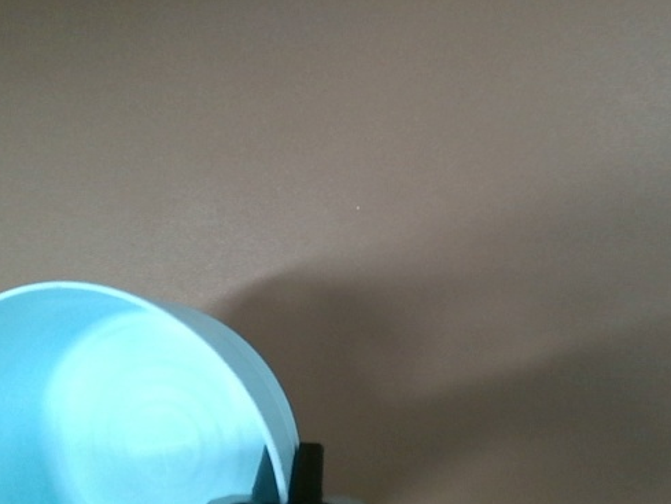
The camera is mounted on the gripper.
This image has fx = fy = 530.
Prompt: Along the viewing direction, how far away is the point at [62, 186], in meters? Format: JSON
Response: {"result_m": 0.26}

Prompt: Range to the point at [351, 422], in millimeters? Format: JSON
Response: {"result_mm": 244}

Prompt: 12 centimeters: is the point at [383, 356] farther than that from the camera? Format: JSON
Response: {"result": true}

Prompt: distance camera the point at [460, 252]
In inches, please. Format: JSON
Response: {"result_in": 10}

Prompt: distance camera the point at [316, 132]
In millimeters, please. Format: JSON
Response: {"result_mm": 249}

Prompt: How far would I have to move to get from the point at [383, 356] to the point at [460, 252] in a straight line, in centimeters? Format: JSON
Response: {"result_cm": 6}

